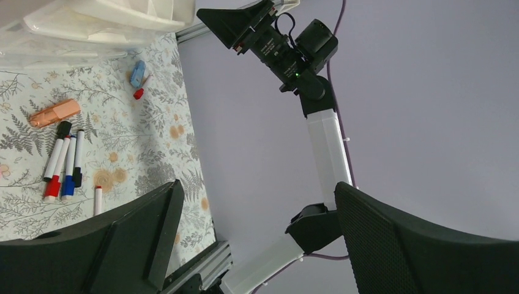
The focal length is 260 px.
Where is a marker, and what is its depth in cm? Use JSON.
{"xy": [63, 128], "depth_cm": 42.7}
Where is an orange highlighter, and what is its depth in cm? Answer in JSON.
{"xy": [52, 114], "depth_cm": 41.5}
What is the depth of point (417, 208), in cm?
74.9
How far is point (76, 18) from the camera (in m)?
0.310
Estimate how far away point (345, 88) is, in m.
0.793
